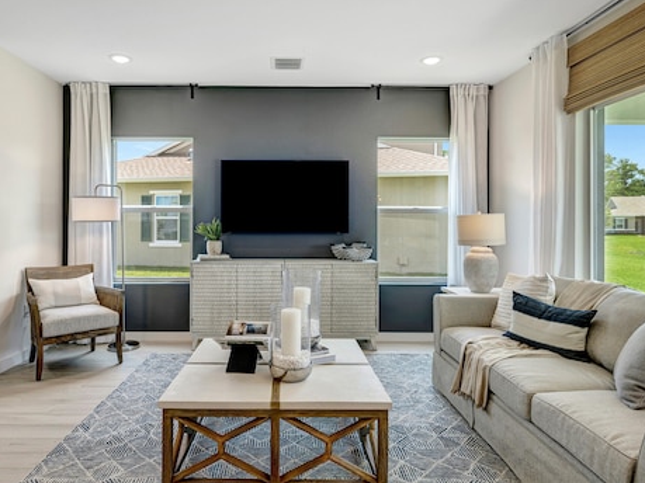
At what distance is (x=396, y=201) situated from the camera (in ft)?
16.5

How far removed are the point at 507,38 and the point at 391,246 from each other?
7.39ft

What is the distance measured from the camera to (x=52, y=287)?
3.84 meters

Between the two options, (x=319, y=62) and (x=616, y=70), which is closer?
(x=616, y=70)

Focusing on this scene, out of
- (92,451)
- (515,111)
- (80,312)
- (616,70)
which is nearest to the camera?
(92,451)

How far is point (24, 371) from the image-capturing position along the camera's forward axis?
3705 mm

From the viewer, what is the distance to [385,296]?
16.3ft

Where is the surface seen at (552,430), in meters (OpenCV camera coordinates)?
(0.93, 0.77, 2.01)

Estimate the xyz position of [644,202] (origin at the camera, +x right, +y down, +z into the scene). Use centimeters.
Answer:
(204, -25, 312)

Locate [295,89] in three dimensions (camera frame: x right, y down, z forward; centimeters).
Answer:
(-28, -158, 476)

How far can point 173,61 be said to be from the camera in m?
3.92

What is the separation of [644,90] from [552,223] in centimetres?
105

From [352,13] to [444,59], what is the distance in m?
1.26

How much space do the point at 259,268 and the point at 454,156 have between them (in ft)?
7.60

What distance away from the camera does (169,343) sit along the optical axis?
15.2 feet

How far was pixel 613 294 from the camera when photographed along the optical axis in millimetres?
2716

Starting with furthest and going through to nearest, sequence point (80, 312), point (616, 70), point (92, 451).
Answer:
point (80, 312) > point (616, 70) > point (92, 451)

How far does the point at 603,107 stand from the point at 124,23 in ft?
11.4

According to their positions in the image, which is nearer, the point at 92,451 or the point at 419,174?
the point at 92,451

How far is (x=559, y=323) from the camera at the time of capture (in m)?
2.70

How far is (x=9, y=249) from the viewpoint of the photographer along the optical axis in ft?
12.2

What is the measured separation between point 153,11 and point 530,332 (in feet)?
10.2

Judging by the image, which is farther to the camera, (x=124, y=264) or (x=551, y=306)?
(x=124, y=264)
